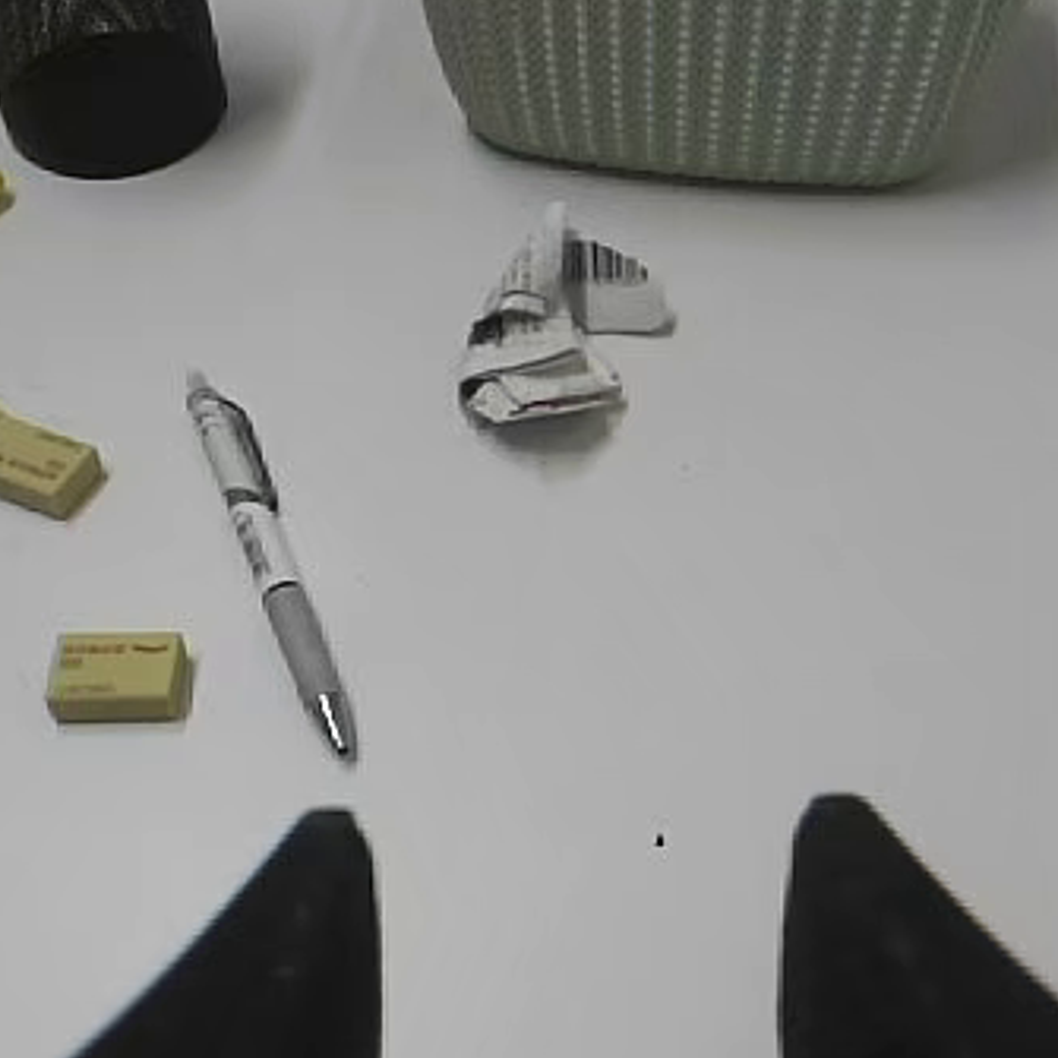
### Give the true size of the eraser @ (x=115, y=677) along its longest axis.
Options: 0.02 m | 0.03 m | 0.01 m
0.03 m

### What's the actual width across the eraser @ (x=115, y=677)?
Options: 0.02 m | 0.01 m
0.02 m

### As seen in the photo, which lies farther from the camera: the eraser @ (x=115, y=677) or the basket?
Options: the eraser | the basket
the basket

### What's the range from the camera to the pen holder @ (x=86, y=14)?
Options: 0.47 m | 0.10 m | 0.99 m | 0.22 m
0.47 m

